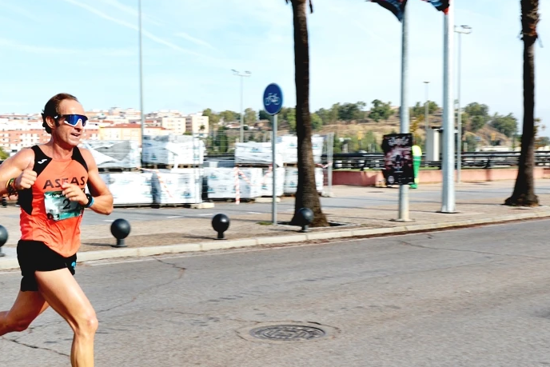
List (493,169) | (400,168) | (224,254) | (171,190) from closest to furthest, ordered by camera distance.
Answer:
(224,254), (400,168), (171,190), (493,169)

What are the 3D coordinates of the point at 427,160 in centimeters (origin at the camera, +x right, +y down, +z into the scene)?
(607, -92, 3045)

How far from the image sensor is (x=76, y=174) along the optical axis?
4321 mm

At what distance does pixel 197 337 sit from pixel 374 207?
585 inches

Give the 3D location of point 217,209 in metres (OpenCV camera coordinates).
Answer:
(-1.56, 0.71, 20.40)

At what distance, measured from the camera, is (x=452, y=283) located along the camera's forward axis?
30.3ft

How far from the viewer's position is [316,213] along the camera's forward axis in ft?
51.0

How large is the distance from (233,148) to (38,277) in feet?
75.2

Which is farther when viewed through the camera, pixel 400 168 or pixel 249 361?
pixel 400 168

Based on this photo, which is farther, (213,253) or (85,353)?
(213,253)

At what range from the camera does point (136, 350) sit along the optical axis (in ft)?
19.9

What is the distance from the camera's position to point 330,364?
563cm

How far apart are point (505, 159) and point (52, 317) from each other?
43631mm

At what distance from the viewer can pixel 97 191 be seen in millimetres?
4531

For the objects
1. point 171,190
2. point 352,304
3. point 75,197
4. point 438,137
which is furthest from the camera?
point 438,137

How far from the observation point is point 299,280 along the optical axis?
31.1 ft

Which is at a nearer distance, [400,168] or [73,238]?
[73,238]

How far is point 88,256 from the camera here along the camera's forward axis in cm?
1136

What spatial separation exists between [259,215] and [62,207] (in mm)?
14169

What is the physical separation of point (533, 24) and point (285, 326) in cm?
1701

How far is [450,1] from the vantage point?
17.9 m

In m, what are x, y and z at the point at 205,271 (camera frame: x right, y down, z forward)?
(-0.95, 1.19, 10.23)

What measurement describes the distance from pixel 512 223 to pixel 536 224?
0.53 meters
